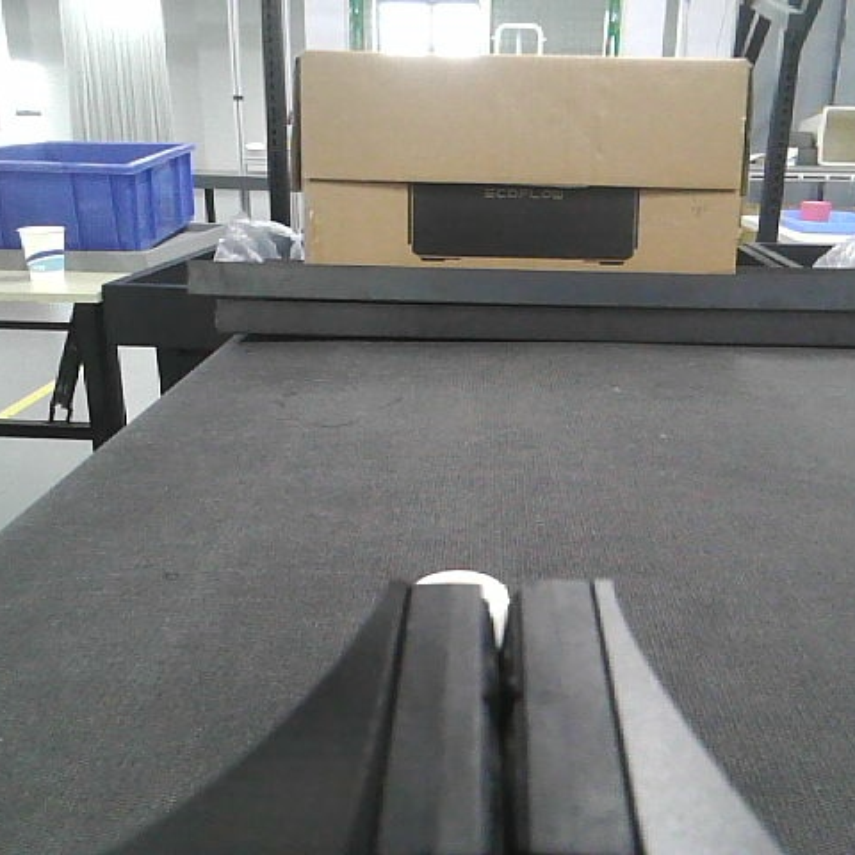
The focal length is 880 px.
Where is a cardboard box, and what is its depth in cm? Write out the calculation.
Position in the image: (537, 132)
Endpoints: (302, 157), (743, 167)
Size in the image = √((743 − 302)² + (167 − 157)²) = 441 px
Physical size ≈ 45.3 cm
Depth = focal length × physical size / size in the image = 880 × 45.3 / 441 = 90.4 cm
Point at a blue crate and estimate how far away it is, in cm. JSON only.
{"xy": [118, 195], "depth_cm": 142.9}
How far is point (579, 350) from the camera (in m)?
0.90
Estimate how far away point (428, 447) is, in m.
0.65
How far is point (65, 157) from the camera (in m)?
1.71
